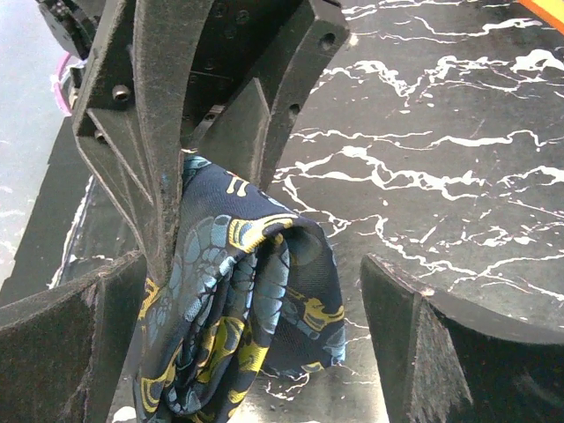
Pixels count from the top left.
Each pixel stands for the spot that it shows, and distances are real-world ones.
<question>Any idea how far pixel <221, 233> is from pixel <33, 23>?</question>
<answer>58.1 centimetres</answer>
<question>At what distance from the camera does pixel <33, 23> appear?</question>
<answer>52.2 centimetres</answer>
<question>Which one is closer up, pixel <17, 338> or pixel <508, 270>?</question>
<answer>pixel <17, 338></answer>
